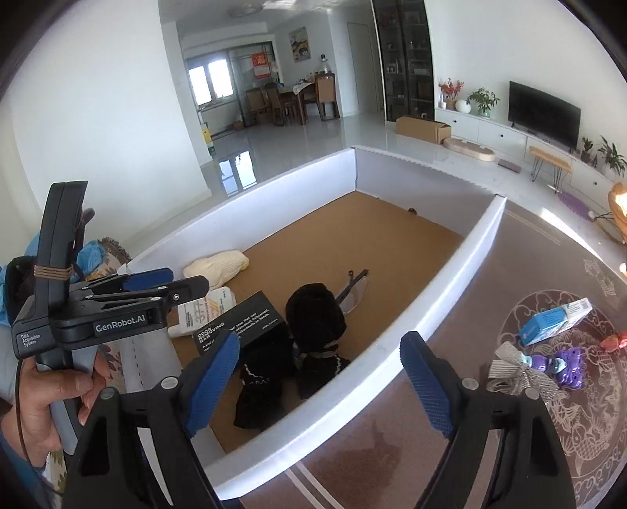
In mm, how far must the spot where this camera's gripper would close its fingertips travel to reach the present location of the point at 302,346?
97

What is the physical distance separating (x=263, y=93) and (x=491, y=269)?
16.740 ft

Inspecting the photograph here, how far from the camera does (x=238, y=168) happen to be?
2394 mm

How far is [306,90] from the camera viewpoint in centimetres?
328.7

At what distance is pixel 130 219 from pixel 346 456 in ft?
7.169

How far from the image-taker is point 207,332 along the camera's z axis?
0.742 ft

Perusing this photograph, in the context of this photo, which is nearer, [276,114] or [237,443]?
[237,443]

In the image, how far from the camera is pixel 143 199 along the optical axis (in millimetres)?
1537

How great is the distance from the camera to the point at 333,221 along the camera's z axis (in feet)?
1.325

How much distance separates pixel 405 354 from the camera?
93 mm

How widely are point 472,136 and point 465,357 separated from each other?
2.918 meters

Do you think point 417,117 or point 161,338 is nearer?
point 161,338

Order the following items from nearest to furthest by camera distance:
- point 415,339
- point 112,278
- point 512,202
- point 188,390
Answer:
point 188,390 < point 415,339 < point 112,278 < point 512,202

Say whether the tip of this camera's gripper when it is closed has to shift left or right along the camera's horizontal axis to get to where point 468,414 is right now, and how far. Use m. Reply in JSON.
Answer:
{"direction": "right", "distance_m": 0.042}

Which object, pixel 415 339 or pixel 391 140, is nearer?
pixel 415 339

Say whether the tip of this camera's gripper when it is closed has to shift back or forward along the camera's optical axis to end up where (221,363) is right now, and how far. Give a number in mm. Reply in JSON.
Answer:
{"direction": "back", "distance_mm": 47}

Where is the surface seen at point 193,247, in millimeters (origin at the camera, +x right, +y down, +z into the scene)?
(-185, -33, 328)

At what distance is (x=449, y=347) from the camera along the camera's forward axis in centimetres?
21.6

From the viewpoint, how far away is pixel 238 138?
3684mm

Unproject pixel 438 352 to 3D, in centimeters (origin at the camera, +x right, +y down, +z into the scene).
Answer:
(12.4, 8.6, 21.4)

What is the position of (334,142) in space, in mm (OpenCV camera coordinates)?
(206, -1474, 2540)

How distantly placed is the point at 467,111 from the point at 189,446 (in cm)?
316.9

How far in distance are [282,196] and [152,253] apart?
22.6cm

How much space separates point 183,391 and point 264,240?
34.3 cm

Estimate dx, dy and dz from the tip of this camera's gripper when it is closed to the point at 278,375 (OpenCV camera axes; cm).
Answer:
(-3.7, 6.2, 7.7)

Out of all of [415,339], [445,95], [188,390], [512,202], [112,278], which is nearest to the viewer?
[188,390]

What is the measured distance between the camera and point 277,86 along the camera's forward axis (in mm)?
3785
